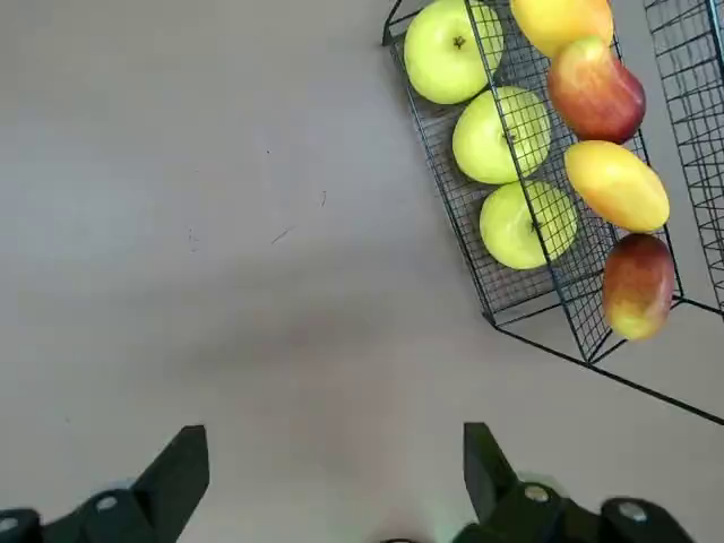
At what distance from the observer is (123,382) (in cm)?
64.6

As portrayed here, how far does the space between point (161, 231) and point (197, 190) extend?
78 mm

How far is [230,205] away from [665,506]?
788 millimetres

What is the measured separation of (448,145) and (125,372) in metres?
0.566

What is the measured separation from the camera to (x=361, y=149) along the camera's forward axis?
0.583m

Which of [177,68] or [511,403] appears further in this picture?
[511,403]

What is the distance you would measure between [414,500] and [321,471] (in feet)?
0.491

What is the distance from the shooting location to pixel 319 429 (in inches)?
25.67

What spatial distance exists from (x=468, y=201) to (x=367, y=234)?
0.144 m

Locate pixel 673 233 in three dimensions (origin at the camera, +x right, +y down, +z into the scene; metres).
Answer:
(0.420, -0.054, 0.589)

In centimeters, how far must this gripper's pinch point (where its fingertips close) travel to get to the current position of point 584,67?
35.4

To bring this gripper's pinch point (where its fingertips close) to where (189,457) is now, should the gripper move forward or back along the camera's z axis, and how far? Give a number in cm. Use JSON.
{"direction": "back", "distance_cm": 3.2}

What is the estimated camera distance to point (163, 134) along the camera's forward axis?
58.6cm

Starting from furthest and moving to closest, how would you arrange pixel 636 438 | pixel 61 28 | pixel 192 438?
pixel 636 438, pixel 61 28, pixel 192 438

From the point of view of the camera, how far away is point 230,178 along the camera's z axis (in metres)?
0.594

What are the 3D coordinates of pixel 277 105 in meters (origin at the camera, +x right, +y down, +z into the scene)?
(-0.113, -0.222, 0.577)

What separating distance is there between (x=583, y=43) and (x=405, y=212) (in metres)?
0.290

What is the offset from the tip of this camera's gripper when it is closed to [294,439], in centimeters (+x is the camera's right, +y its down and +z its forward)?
(-9.5, 19.5, 50.0)

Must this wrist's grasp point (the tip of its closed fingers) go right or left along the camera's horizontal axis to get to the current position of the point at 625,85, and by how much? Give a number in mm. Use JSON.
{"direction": "right", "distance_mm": 229}

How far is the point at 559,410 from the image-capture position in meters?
0.640

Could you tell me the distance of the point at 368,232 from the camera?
602 mm

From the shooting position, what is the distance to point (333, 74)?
568 mm

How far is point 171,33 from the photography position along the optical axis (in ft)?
1.850

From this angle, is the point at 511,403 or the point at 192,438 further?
the point at 511,403

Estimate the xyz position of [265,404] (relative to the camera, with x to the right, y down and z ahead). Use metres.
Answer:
(-0.145, 0.194, 0.647)

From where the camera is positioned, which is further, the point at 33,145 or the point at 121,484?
the point at 121,484

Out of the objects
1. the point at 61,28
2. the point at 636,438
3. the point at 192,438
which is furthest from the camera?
the point at 636,438
